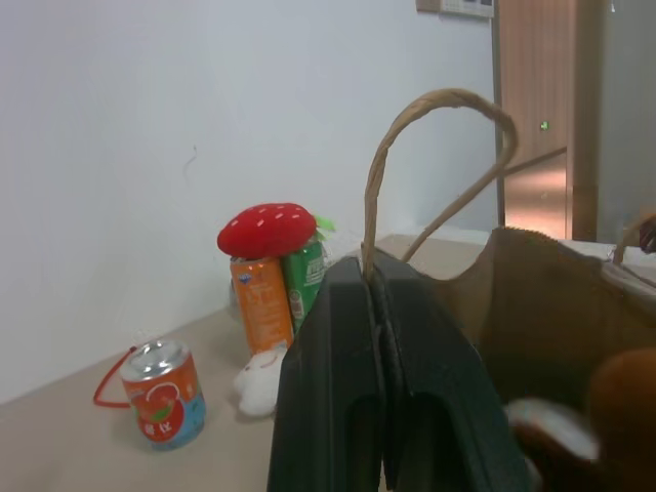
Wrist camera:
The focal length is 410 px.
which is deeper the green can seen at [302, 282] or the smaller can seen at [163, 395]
The green can is the farther one.

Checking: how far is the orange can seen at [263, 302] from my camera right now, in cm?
47.1cm.

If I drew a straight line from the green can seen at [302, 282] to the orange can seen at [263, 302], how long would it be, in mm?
I get 55mm.

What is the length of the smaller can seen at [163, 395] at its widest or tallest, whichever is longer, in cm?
It measures roughly 10.6cm.

